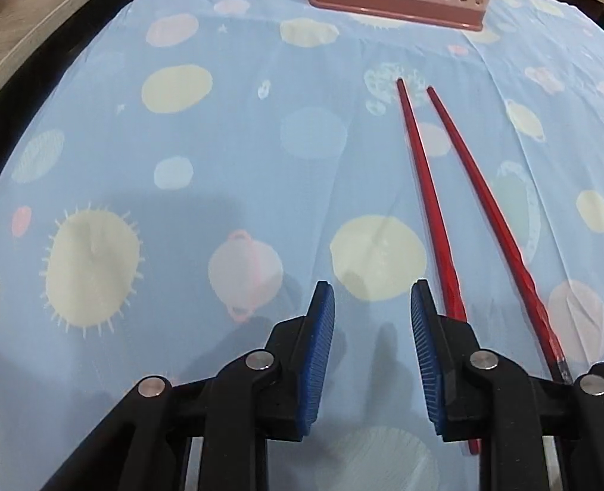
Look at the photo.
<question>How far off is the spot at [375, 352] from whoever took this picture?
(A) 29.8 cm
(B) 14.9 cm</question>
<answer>B</answer>
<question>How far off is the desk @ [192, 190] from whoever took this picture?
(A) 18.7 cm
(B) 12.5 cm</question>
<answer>A</answer>
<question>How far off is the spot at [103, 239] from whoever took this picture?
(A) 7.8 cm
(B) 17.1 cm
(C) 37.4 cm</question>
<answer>B</answer>
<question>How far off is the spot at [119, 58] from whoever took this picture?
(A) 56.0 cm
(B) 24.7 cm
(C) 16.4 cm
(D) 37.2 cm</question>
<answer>B</answer>
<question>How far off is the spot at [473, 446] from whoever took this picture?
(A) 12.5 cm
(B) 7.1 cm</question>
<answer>A</answer>
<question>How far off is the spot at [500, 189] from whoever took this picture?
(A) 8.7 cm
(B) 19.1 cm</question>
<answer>B</answer>
